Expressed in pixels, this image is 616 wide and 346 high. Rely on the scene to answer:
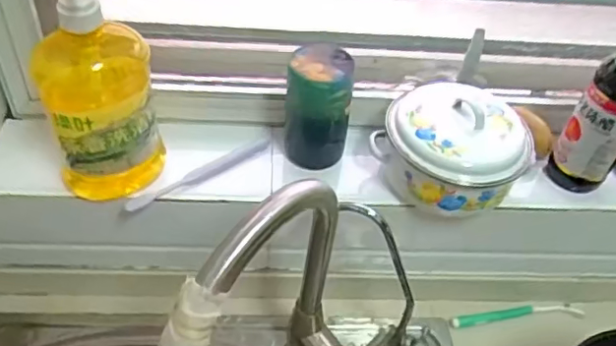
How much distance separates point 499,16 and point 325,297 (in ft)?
1.341

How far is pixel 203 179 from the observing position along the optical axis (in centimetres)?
65.8

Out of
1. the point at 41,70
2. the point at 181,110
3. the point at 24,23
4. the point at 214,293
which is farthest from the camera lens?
the point at 181,110

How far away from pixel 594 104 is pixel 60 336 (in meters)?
0.677

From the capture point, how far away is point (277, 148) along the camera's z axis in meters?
0.722

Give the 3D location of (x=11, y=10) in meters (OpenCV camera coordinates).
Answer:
(-0.313, -0.172, 0.608)

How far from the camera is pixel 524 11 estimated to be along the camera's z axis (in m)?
0.679

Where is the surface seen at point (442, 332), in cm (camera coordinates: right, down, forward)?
(17.3, 20.6, 74.3)

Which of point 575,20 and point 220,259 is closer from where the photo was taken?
point 220,259

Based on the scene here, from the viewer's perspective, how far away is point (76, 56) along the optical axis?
51.9cm

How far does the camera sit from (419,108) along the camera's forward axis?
2.100ft

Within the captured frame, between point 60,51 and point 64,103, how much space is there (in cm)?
6.3

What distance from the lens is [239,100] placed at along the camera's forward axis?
2.314ft

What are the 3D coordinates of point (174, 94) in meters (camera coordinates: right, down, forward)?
(-0.159, -0.093, 0.689)

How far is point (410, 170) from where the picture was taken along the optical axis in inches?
24.34

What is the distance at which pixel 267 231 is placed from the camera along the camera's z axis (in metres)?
0.408

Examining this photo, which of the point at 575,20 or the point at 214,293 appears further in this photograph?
the point at 575,20

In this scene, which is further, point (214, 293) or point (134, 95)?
point (134, 95)

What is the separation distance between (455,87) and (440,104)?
1.99 inches

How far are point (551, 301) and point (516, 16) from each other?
1.282 feet

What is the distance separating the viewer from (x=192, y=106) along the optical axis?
2.303ft

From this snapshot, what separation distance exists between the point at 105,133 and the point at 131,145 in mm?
33

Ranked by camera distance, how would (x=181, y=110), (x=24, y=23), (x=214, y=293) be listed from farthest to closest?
(x=181, y=110) > (x=24, y=23) > (x=214, y=293)
